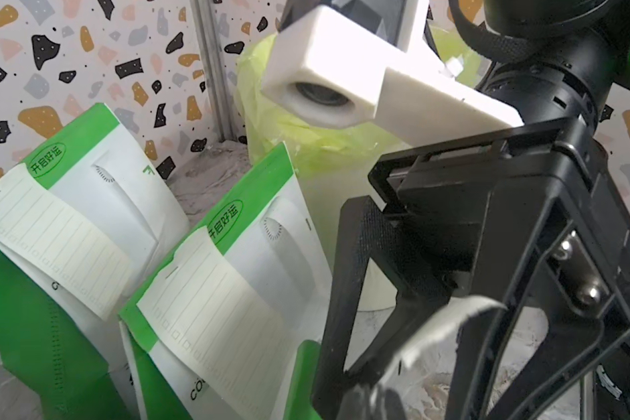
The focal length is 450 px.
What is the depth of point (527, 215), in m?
0.135
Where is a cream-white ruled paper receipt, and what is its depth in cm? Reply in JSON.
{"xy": [203, 309], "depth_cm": 31.1}
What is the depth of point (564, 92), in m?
0.197
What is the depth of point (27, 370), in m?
0.423
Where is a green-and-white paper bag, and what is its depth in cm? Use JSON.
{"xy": [78, 222], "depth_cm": 42.4}
